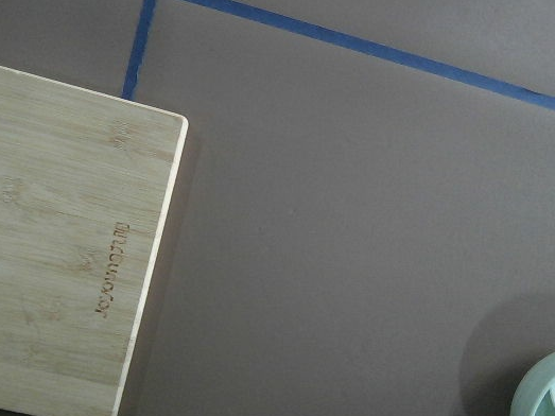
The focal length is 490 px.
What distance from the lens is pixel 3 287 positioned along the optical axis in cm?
34.8

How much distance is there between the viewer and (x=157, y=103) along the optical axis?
365 millimetres

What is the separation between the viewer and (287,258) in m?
0.383

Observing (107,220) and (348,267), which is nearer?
(107,220)

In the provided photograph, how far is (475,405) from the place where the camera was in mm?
407

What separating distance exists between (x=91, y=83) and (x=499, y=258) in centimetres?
34.4

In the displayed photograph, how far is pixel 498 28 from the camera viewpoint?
391 millimetres

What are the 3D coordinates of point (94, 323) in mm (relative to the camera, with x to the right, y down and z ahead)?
(-133, 84, 357)

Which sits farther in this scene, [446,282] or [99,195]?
[446,282]

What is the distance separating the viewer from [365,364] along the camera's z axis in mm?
394

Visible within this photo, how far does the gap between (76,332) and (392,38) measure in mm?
323

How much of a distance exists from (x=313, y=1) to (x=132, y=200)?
20.1cm

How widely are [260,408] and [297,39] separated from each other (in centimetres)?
28.6

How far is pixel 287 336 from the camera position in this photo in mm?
386

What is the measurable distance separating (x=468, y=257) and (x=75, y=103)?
321 millimetres

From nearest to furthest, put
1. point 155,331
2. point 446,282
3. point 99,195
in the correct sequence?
point 99,195 → point 155,331 → point 446,282

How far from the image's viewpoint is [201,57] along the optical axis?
1.203 feet

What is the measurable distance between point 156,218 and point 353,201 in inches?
5.93

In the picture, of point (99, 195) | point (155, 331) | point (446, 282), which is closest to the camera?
point (99, 195)

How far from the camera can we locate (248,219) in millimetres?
378

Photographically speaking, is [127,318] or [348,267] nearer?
[127,318]

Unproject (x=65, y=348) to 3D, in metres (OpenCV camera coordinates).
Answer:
(-0.154, 0.102, 0.356)

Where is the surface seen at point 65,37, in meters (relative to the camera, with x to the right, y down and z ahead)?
(-0.154, -0.124, 0.355)
